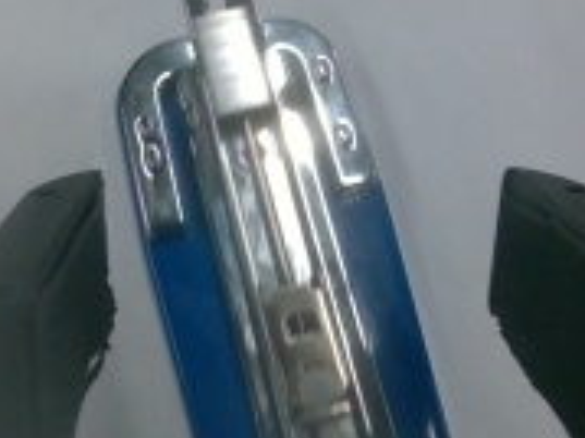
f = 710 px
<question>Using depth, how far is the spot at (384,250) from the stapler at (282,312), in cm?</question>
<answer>3.7 centimeters</answer>
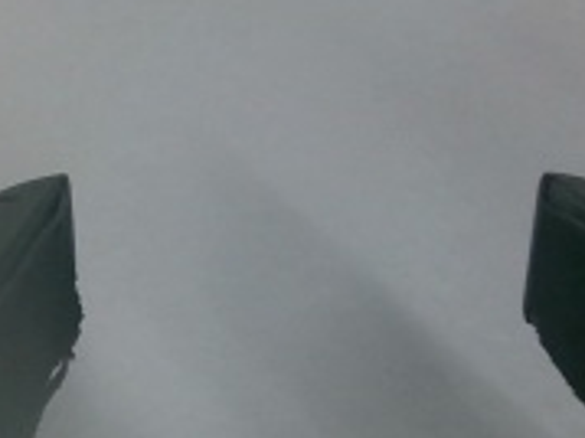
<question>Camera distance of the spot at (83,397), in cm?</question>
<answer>13.9 centimeters</answer>
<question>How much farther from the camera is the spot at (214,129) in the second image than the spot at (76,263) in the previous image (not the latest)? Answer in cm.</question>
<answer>8.1 centimeters</answer>
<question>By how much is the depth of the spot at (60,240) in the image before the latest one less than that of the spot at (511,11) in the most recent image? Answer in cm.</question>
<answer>9.3 centimeters</answer>
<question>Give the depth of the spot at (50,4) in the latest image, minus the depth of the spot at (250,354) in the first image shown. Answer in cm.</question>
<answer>3.5 centimeters</answer>
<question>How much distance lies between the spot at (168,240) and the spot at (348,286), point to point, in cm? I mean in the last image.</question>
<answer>3.9 centimeters</answer>
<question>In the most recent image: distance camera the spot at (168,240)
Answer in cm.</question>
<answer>15.2 centimeters</answer>
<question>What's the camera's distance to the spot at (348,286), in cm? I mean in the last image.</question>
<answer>14.7 centimeters</answer>
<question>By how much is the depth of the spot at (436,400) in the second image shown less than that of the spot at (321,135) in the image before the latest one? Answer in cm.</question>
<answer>2.6 centimeters</answer>
